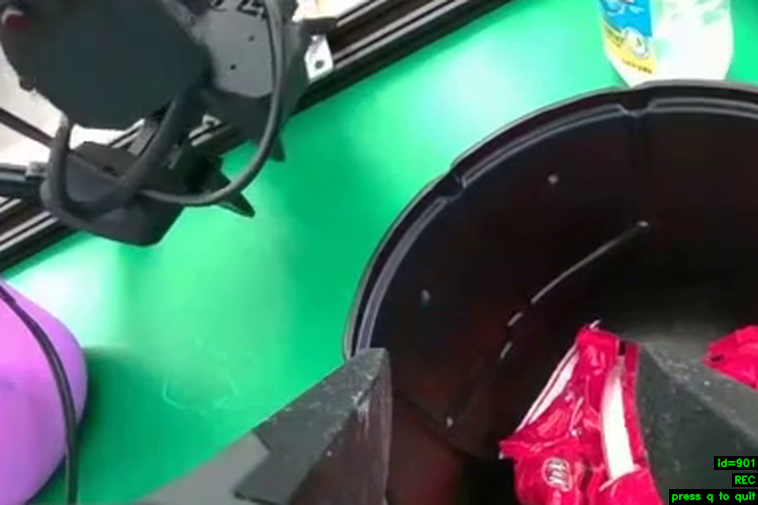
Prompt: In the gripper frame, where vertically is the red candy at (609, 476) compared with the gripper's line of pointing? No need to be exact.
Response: 0.10 m down

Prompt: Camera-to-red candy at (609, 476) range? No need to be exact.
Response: 0.24 m

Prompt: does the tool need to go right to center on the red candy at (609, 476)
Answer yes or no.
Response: yes

